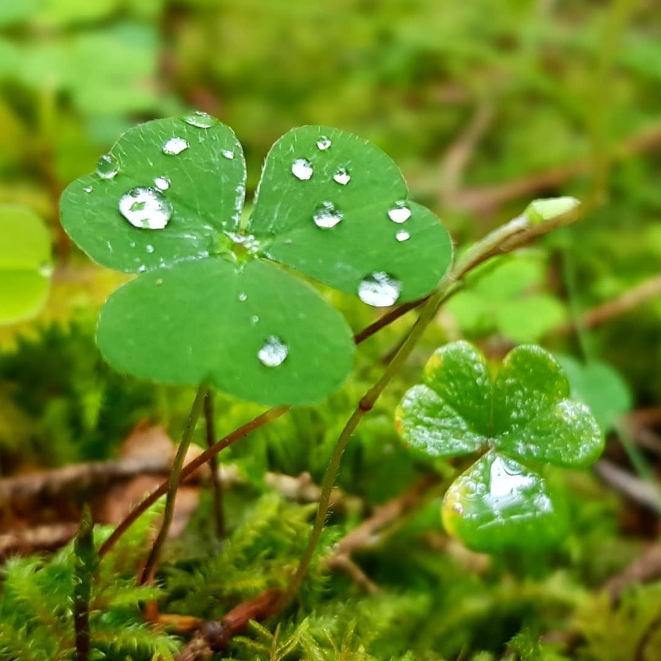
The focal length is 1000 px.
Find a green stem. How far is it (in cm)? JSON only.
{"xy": [173, 486], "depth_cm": 10.5}
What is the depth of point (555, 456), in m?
0.106
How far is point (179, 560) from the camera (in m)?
0.120
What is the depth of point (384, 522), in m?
0.133
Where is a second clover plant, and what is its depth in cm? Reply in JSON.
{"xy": [251, 263], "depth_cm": 10.2}
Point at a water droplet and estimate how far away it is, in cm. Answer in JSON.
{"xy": [145, 208], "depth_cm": 10.4}
